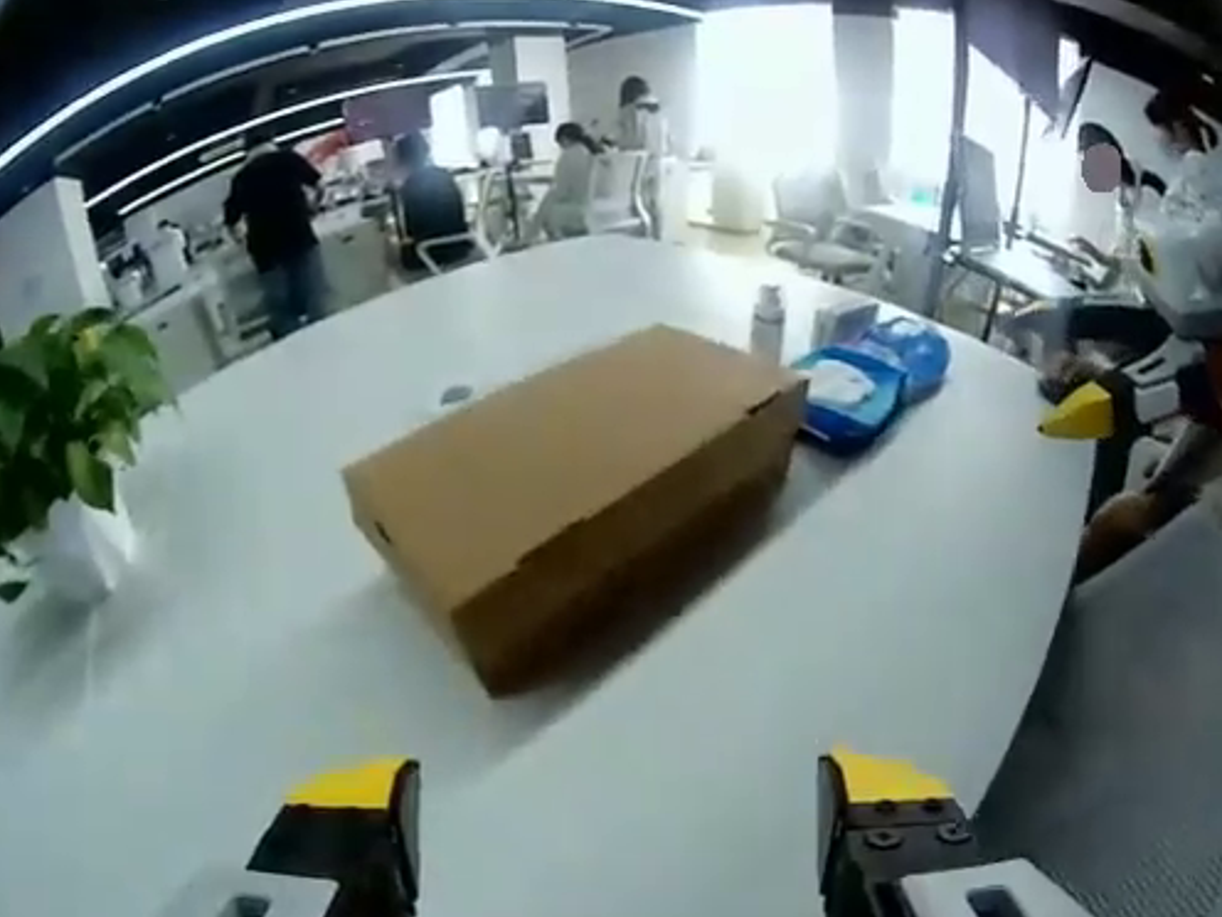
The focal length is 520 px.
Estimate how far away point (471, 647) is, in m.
0.250
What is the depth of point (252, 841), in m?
0.206
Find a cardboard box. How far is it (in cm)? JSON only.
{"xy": [570, 489], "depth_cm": 27.8}
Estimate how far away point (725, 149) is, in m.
3.800
